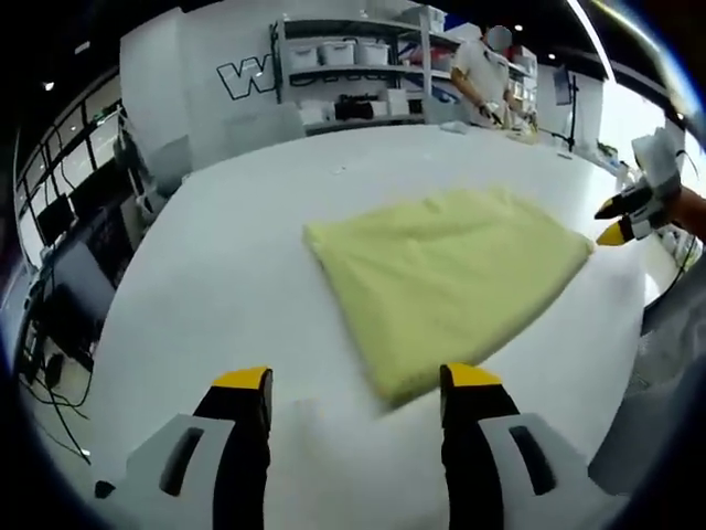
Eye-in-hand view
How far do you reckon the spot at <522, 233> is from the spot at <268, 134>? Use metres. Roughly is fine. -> about 1.29 metres
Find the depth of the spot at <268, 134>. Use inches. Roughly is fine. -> about 43 inches
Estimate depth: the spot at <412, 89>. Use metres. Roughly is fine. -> about 2.42 metres
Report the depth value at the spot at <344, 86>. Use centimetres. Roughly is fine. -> about 215 centimetres
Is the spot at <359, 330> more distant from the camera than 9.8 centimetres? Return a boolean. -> true
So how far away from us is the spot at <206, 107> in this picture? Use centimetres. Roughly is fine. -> about 161 centimetres
